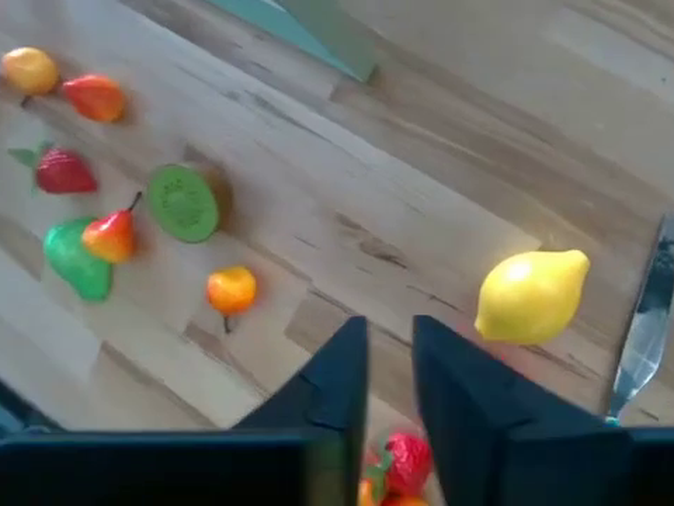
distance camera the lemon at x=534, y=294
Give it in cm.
approx. 20.7 cm
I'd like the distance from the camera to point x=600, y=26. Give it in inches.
approx. 8.4 in
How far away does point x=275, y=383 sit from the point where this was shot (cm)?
approx. 30.1 cm
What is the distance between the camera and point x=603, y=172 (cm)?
approx. 22.3 cm
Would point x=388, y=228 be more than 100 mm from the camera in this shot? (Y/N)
Y
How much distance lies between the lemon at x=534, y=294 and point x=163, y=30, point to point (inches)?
approx. 10.6 in
